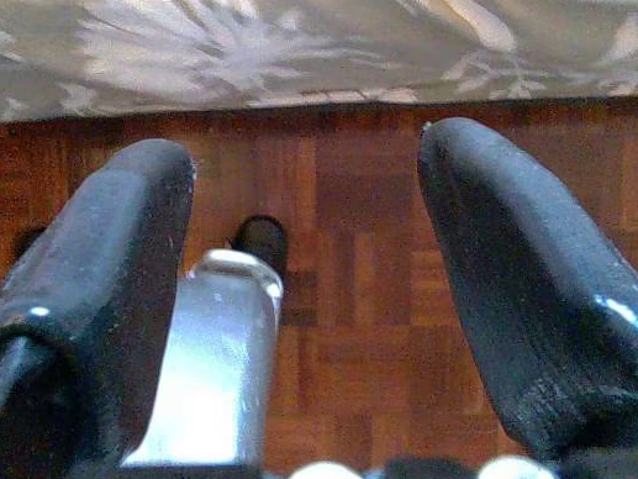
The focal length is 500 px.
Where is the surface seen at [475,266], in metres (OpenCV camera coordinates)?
(0.025, 0.004, 0.079)

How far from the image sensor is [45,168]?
2.165 ft

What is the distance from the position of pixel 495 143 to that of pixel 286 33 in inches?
9.97

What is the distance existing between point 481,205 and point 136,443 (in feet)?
0.200

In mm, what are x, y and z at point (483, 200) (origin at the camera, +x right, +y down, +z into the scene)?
(25, -6, 75)

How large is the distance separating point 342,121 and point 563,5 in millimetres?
395

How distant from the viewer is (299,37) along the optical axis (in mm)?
305

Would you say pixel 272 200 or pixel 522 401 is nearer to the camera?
pixel 522 401

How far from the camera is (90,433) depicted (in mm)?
61

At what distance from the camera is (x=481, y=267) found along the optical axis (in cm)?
7.7

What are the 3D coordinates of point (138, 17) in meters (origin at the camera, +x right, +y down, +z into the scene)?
(-0.105, -0.129, 0.274)

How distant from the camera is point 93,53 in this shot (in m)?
0.317

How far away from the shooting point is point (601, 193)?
2.257 feet

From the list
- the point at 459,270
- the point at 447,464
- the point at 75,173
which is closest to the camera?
the point at 447,464

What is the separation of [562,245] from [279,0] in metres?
0.247

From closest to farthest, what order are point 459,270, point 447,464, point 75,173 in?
point 447,464 < point 459,270 < point 75,173

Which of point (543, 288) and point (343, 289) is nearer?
point (543, 288)

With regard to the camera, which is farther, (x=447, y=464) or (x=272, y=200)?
(x=272, y=200)

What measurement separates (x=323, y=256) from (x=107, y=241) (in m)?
0.633

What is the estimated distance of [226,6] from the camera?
0.266 metres

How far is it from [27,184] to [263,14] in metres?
0.543

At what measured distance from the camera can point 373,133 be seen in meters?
0.660

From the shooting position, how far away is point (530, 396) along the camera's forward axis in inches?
2.67
